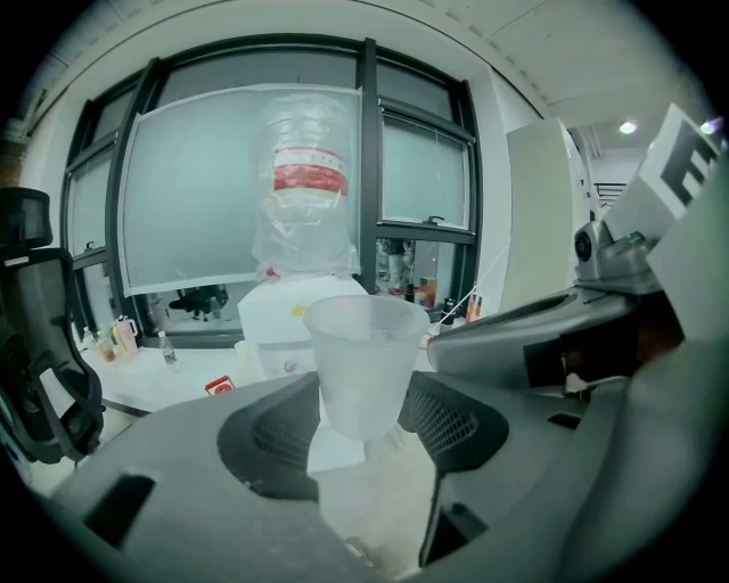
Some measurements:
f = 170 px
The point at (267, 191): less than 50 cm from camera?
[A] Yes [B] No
A
